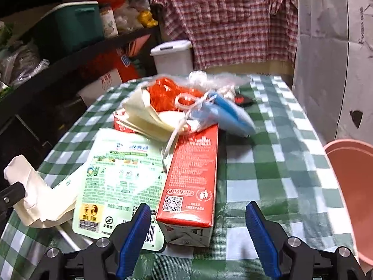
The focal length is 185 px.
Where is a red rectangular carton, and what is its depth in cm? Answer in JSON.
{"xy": [194, 180], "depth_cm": 14.1}
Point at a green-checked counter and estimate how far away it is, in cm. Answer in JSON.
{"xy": [261, 171], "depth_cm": 20.2}
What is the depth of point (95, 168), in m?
0.176
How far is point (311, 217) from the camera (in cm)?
14.9
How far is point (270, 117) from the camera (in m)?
0.277
